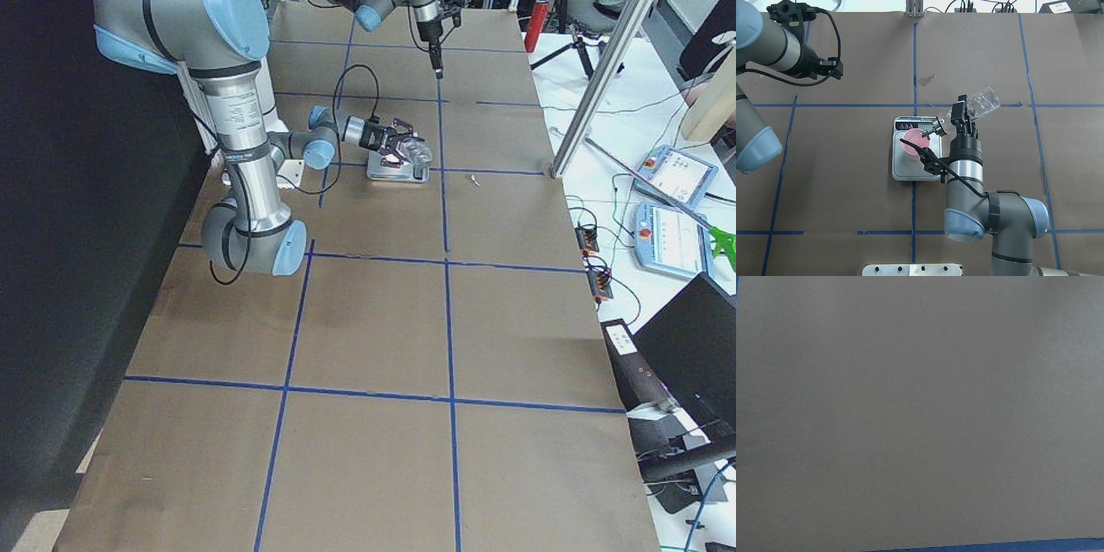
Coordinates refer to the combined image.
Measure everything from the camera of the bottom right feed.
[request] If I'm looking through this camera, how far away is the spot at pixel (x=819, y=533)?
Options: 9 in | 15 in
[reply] 15 in
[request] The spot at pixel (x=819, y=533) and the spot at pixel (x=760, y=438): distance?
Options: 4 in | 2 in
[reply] 4 in
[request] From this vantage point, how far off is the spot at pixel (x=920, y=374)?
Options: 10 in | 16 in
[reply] 16 in
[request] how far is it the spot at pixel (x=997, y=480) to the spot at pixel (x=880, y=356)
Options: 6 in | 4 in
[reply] 6 in
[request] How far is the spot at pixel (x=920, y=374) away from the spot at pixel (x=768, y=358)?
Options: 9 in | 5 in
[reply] 5 in
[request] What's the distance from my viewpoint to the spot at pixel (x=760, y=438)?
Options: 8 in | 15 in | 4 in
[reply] 15 in
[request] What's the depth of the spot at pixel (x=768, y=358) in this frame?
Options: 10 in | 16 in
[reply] 16 in
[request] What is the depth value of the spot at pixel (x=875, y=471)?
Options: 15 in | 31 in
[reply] 15 in
